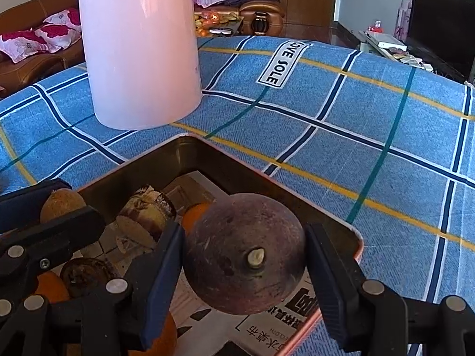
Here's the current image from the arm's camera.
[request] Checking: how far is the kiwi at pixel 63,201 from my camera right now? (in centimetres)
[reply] 12.1 cm from the camera.
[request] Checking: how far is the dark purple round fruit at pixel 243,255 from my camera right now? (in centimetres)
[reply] 9.5 cm from the camera.
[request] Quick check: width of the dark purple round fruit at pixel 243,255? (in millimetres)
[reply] Best guess: 46 mm.
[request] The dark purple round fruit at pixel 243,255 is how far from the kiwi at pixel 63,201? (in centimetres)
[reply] Estimated: 9.2 cm.
